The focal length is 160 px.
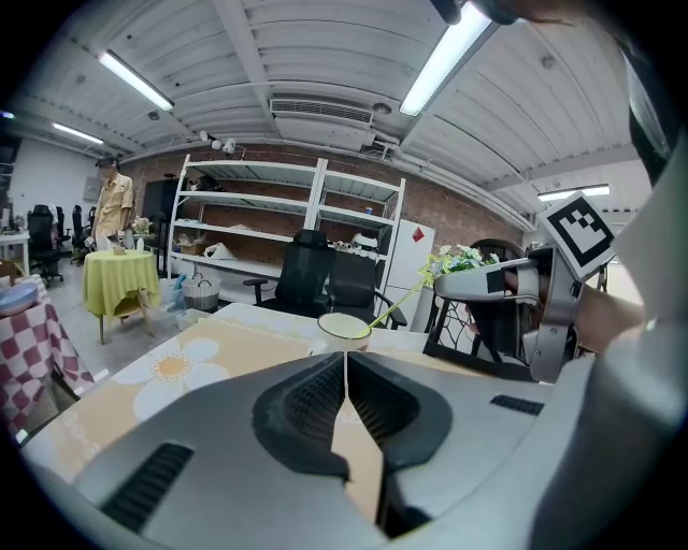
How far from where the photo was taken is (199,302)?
133.0cm

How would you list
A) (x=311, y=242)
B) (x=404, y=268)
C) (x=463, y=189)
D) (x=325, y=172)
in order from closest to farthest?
1. (x=311, y=242)
2. (x=325, y=172)
3. (x=404, y=268)
4. (x=463, y=189)

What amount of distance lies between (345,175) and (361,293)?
4.389ft

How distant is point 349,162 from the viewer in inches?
87.83

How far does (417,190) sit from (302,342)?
2.903 metres

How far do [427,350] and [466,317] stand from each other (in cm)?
12.2

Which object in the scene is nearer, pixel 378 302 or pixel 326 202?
pixel 378 302

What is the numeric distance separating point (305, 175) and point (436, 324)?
6.900ft

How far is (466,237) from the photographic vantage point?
2.597m

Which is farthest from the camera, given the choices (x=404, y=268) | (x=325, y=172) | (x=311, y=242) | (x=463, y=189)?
(x=463, y=189)

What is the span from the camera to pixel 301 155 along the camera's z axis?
2138 mm

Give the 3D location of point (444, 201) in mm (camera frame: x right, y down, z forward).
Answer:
(1766, -1299, 2460)

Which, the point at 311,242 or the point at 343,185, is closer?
the point at 311,242

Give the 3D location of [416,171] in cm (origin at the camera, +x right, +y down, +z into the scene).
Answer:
(109.9, -158.3, 211.2)

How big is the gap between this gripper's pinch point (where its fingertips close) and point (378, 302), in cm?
192.2

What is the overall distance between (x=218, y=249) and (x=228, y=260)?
7.73 inches

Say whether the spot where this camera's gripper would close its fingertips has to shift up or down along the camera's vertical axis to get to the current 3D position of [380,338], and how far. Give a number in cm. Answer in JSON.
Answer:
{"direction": "down", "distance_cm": 10.6}

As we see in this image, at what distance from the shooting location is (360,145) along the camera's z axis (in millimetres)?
1957

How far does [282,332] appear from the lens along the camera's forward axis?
1.073ft

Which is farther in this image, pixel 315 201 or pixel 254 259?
pixel 254 259

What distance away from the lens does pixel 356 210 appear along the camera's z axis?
7.708ft

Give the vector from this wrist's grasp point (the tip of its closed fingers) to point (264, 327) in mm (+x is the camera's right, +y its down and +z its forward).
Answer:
(-184, 63, 220)

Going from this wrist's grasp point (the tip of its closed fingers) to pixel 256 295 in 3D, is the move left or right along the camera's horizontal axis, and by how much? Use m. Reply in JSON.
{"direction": "left", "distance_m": 0.729}

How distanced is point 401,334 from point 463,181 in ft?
9.286

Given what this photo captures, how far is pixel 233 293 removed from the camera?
1871 millimetres

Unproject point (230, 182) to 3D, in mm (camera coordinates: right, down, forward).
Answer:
(-1800, -1472, 2053)

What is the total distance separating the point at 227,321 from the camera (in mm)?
305
